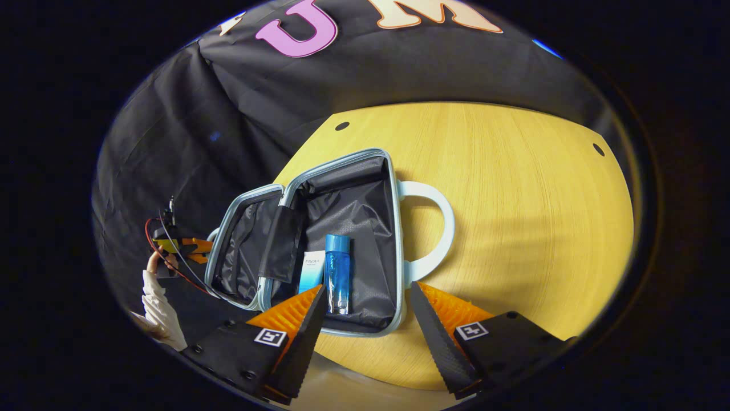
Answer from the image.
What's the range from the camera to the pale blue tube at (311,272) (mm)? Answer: 290 mm
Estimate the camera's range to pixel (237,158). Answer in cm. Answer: 78.3 cm
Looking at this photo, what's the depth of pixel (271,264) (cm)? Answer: 26.1 cm
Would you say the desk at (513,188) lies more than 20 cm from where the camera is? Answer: Yes
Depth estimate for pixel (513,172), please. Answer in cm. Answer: 26.9 cm
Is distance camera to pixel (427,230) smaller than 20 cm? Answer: No
